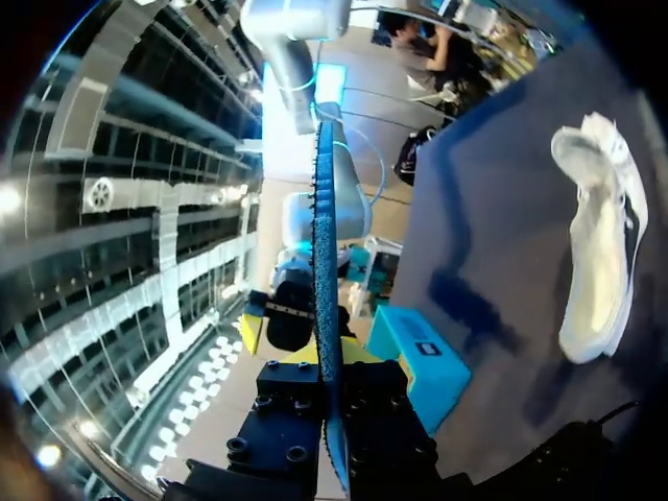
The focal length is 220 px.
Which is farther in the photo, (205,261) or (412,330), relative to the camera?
(205,261)

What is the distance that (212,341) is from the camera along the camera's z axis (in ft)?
18.022

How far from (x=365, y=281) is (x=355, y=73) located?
2050mm

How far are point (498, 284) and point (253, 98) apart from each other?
732.5cm

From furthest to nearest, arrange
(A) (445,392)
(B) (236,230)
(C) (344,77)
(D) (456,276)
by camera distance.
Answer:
(B) (236,230) → (C) (344,77) → (D) (456,276) → (A) (445,392)

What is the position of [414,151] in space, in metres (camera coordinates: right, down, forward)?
(0.603, -0.759, 1.405)

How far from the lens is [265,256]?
252.0cm

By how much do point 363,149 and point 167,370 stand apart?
6.144 meters

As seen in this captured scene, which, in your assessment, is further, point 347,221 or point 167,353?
point 167,353

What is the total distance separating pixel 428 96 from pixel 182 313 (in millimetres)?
6448

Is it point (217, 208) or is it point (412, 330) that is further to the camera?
point (217, 208)

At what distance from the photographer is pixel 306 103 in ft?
1.449

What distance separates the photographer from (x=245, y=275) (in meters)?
6.999

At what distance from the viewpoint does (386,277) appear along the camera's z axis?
6.709ft

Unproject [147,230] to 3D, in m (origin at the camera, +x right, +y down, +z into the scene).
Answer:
(-3.976, -0.554, 3.505)

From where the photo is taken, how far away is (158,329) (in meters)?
3.826

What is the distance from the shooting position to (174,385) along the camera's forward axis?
368.1cm

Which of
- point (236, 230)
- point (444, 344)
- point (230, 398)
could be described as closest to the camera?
point (444, 344)

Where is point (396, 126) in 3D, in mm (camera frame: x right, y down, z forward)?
(630, -1275, 1850)

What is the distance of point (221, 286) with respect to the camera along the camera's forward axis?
6211mm

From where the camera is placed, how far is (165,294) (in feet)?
12.694

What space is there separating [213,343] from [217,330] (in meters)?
0.579

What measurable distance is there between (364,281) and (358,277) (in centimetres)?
7.3
